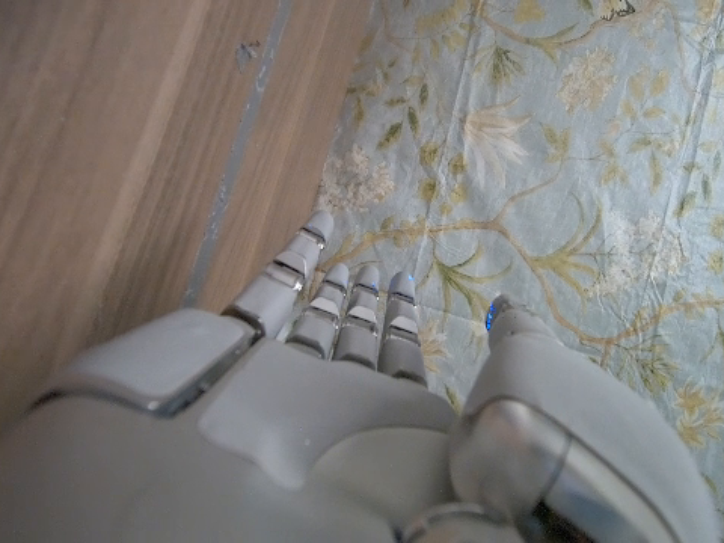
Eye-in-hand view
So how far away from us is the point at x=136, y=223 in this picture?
168 mm.
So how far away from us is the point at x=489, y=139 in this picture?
480 mm.
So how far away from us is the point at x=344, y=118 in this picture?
518 mm.
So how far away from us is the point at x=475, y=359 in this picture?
476 mm.
